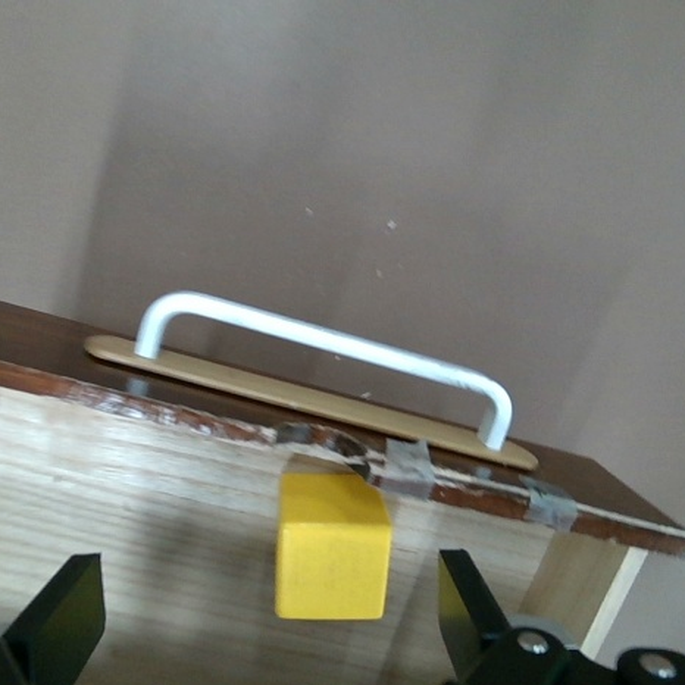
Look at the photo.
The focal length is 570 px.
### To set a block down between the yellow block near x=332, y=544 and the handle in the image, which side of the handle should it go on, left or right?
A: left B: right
B: right

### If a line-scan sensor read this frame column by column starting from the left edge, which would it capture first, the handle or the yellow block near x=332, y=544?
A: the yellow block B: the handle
B: the handle

